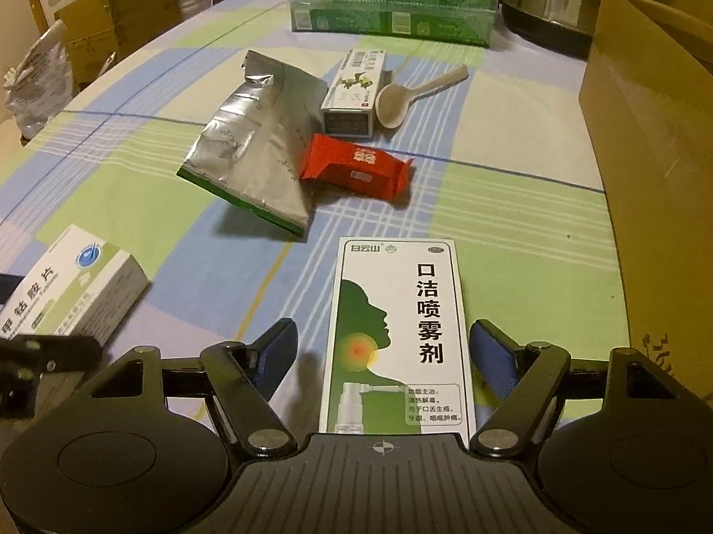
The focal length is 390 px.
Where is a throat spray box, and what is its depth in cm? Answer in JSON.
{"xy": [399, 336], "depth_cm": 13.4}
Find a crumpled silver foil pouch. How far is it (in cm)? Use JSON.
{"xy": [258, 147], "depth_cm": 22.6}
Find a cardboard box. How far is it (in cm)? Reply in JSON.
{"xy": [687, 195], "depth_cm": 13.7}
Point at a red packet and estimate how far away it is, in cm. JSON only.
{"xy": [358, 169], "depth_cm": 23.9}
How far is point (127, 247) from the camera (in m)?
0.220
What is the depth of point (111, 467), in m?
0.041
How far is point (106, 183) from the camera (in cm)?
26.7
